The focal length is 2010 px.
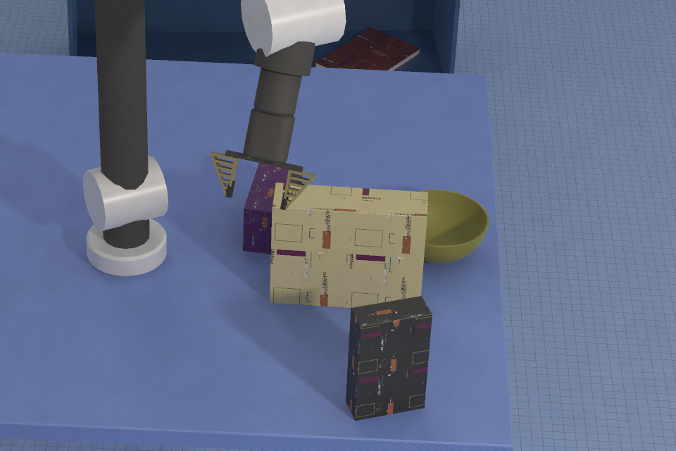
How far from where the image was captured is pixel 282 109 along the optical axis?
2.394 m

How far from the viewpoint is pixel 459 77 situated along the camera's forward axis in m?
3.405

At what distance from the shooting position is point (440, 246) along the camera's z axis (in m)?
2.909

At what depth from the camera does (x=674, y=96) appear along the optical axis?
4.617 m

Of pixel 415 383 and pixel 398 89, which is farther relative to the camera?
pixel 398 89

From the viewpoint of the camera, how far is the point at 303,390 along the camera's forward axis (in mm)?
2727

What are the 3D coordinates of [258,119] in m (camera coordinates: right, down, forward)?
(-0.095, -0.127, 2.405)

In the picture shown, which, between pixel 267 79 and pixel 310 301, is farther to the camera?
pixel 310 301

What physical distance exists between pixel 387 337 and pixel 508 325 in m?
1.319

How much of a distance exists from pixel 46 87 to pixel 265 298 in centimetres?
67.0

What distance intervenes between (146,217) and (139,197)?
0.042 m

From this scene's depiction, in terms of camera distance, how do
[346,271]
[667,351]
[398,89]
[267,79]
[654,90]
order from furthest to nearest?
[654,90]
[667,351]
[398,89]
[346,271]
[267,79]

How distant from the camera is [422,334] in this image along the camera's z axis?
2.627 meters

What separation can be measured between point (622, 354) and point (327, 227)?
1210mm

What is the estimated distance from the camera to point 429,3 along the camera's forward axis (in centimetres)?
475.7

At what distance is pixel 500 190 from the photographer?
4277 millimetres

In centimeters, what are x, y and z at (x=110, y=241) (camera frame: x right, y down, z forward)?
(-32.9, 2.3, 291.5)
